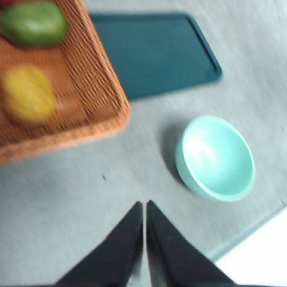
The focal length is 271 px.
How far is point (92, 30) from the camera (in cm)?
35.0
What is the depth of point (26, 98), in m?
0.286
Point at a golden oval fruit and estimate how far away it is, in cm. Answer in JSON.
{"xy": [27, 93], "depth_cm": 28.7}
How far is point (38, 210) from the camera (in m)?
0.303
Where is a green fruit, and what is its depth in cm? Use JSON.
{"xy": [31, 24], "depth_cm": 32.3}
